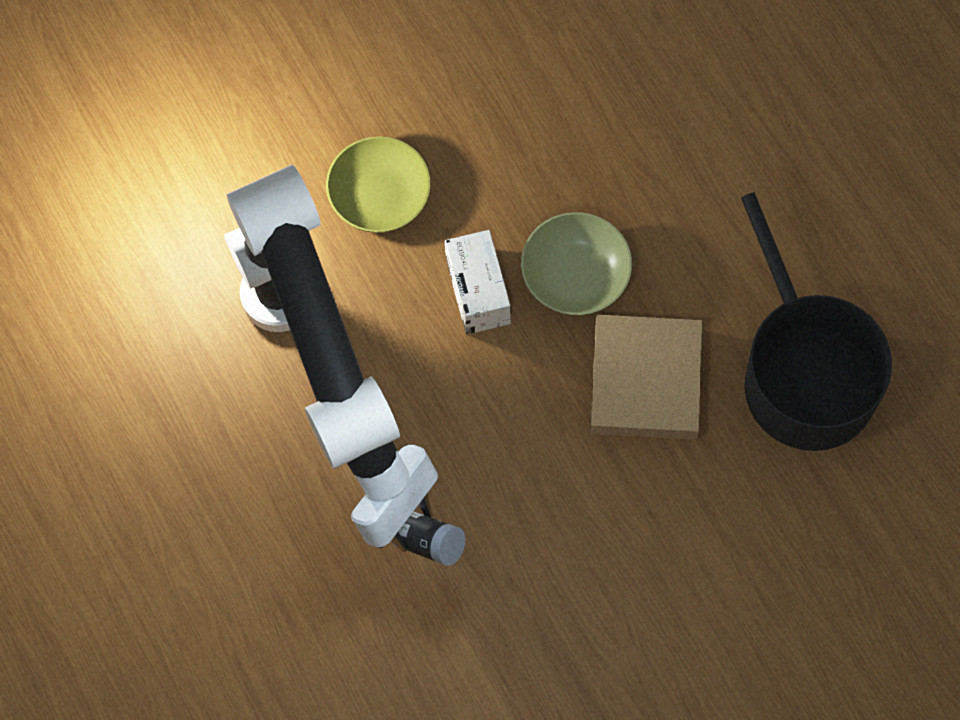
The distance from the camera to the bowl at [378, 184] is 3.41 m.
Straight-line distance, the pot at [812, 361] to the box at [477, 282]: 0.50 m.
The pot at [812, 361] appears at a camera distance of 3.30 m.
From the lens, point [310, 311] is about 2.78 m away.
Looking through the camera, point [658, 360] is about 3.27 m away.
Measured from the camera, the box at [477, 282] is 3.28 m away.
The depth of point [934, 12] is 3.50 m.
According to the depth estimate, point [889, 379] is 3.18 m from the camera.
